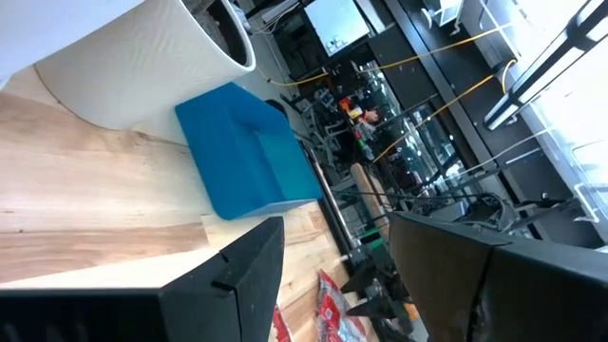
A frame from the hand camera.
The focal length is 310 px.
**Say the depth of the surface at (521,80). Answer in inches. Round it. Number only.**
92

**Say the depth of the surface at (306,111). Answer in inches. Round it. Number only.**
119

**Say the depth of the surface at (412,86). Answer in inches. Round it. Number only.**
123

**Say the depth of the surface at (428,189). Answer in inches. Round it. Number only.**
121

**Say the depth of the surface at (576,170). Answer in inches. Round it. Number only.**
108

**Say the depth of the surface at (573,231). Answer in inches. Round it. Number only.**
107

